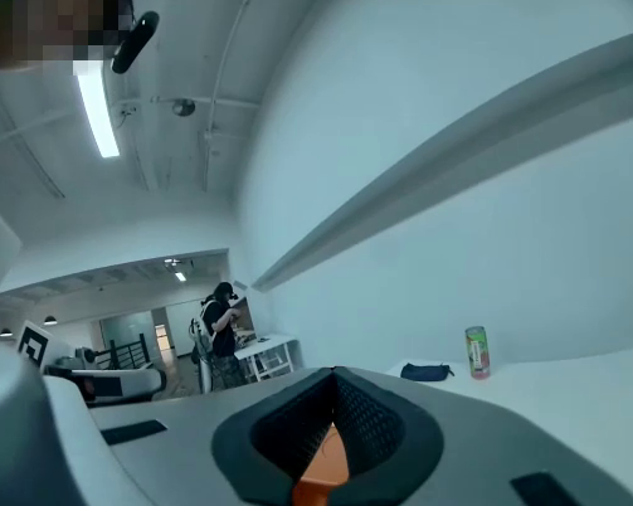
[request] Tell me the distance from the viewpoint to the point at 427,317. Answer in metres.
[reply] Depth: 0.720 metres.
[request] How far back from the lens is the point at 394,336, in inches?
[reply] Depth: 34.7 inches.
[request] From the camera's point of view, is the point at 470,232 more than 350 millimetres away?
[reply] Yes.
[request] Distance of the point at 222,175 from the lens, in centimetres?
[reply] Approximately 267.6 centimetres.
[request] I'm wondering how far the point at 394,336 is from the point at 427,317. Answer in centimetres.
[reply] Around 23.8 centimetres, point to point.
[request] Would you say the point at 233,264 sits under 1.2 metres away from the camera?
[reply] No.
